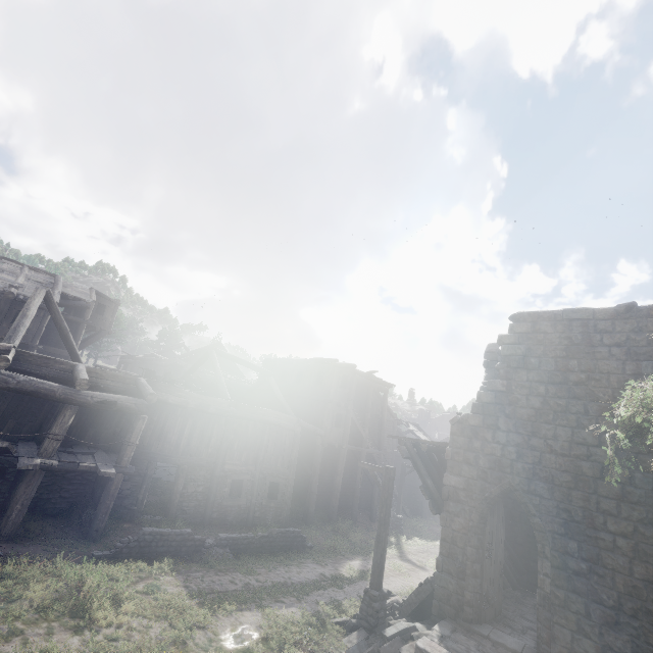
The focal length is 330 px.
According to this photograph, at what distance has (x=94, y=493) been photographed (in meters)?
12.9

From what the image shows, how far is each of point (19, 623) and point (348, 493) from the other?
2280 cm

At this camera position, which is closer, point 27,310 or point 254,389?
point 27,310

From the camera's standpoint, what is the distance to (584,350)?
997cm

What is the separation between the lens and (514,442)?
10289mm

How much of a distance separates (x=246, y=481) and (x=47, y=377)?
33.6ft

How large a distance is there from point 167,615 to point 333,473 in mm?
18393

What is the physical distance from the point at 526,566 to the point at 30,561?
1716 cm

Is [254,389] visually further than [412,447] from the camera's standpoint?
Yes

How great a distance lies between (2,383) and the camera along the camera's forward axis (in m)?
9.90

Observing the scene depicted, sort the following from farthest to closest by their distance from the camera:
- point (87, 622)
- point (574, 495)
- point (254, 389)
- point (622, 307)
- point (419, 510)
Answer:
point (419, 510) > point (254, 389) > point (622, 307) > point (574, 495) > point (87, 622)

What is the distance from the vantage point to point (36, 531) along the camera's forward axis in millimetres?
10242

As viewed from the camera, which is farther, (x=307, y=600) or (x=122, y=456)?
(x=122, y=456)

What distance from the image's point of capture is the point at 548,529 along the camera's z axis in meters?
9.12

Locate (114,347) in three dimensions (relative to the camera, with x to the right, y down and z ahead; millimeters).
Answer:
(-44499, 4396, 68625)

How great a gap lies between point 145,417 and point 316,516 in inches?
591

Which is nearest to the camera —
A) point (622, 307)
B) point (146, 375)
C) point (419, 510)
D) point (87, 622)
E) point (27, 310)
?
point (87, 622)

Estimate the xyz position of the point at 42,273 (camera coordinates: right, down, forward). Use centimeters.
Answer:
(-2285, -422, 2625)

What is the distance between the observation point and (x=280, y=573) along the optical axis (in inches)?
477

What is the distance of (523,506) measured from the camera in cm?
970

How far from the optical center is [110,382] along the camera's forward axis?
44.8 feet

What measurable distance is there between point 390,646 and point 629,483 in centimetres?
756

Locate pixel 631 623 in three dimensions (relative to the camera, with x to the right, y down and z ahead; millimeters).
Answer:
(7175, 7006, 7691)
